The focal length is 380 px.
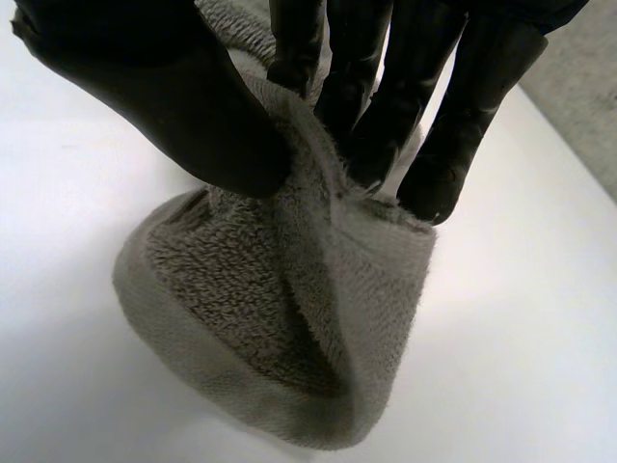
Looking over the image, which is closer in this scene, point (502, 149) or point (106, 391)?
point (106, 391)

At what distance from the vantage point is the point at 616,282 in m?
0.379

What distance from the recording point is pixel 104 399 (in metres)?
0.181

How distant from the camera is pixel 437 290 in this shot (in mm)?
260

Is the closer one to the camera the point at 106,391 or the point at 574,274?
the point at 106,391

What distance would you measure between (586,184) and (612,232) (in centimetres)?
8.1

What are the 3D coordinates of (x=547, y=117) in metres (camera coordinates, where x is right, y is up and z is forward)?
(0.361, 0.166, 0.562)

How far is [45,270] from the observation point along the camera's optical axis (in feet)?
0.656

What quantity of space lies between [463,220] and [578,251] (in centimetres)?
16.6

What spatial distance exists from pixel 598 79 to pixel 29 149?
0.649 metres

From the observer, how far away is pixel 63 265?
0.669 feet

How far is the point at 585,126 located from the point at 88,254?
24.68 inches

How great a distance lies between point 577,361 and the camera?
0.919 ft

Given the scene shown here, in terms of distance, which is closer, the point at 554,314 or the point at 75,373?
the point at 75,373

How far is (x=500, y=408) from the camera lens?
0.240 meters

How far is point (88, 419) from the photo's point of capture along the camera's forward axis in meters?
0.176

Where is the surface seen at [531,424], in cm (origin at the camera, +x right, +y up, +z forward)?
(14.5, -12.6, 24.1)
